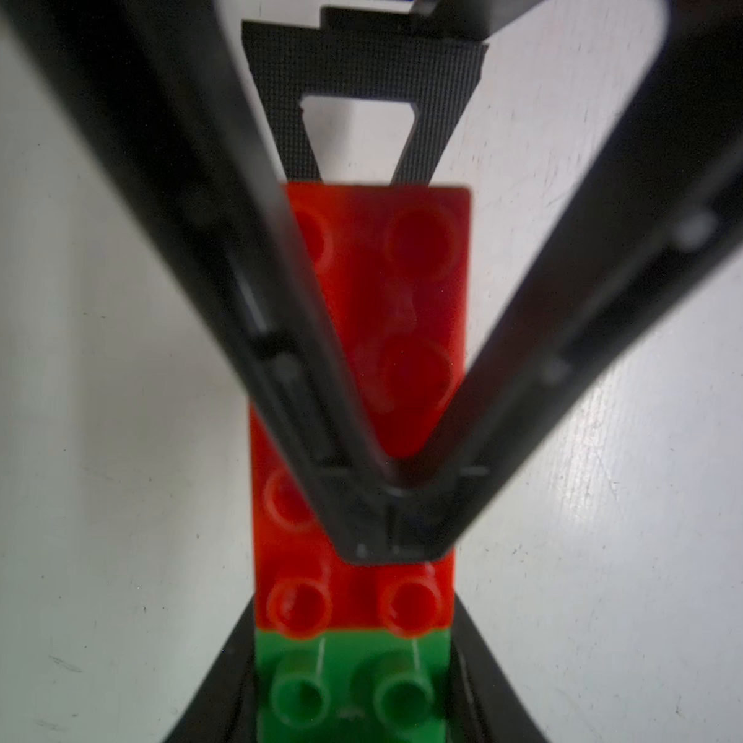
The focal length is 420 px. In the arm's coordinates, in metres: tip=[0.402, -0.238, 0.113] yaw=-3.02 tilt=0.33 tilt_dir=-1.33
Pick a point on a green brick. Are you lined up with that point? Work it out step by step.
Green brick: at (350, 682)
Going straight down, the gripper lands at: (358, 601)
Offset right in the picture ~ 0.000 m
Offset up in the picture ~ 0.006 m (as if seen from straight overhead; perspective puts the point's pixel below the landing spot)
Picture right, in the arm's axes = (cos(yaw), sin(yaw)) = (cos(-3.02), sin(-3.02)) = (-0.993, -0.121)
Picture up, in the arm's axes = (-sin(yaw), cos(yaw)) = (0.121, -0.993)
Move = offset right * picture right + offset up * picture up = 0.000 * (-0.993, -0.121) + 0.006 * (0.121, -0.993) = (0.001, -0.006) m
Target = tip + move = (0.402, -0.238) + (0.001, -0.006) = (0.403, -0.244) m
Length of the move = sqrt(0.001**2 + (-0.006)**2) = 0.006 m
Lined up (within 0.02 m)? 0.006 < 0.02, so yes
